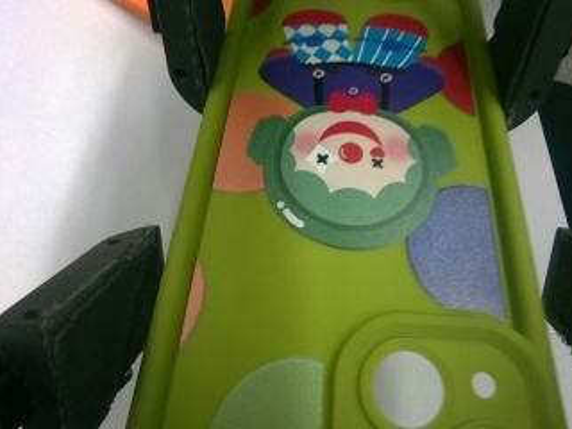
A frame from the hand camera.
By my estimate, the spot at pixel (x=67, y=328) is six centimetres from the camera.
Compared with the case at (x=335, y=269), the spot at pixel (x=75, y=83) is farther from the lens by fourteen centimetres.
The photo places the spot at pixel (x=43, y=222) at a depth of nineteen centimetres.
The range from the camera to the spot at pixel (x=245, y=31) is eleven centimetres.
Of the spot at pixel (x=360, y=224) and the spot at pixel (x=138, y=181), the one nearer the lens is the spot at pixel (x=360, y=224).
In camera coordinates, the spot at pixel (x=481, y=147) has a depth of nine centimetres.
